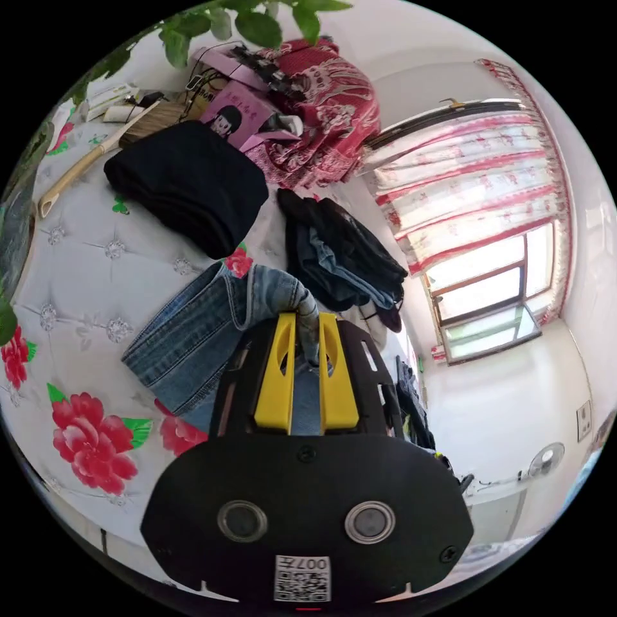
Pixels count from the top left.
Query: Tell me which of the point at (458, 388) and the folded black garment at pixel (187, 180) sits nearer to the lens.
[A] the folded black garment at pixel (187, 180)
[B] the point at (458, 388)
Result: A
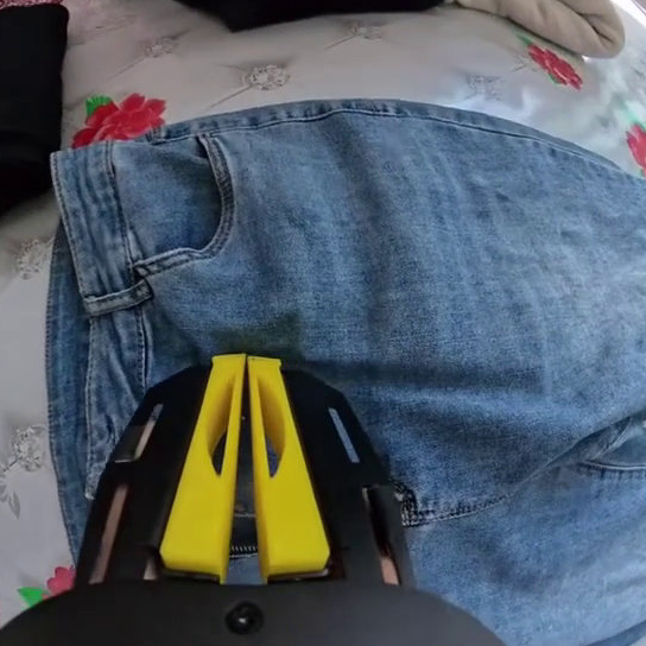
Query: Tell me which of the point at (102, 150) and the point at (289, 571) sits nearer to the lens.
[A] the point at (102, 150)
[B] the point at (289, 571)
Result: B
